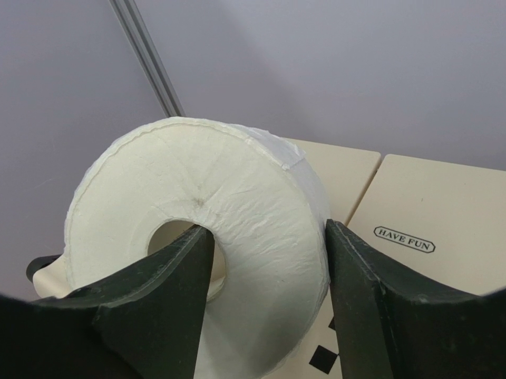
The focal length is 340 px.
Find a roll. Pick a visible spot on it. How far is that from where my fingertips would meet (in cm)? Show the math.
Where the fingertips would meet: at (266, 227), depth ≈ 14.9 cm
Roll: at (212, 174), depth ≈ 12.7 cm
Forward = object depth − fingertip depth = 12.7 − 14.9 = -2.2 cm
Right of the fingertips ≈ -2.0 cm
Down from the fingertips ≈ -2.2 cm
Straight-line distance = √(forward² + right² + down²) = √((-2.2)² + (-2.0)² + (-2.2)²) = 3.7 cm
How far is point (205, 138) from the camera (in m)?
0.13
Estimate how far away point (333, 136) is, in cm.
55.4
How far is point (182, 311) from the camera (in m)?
0.10
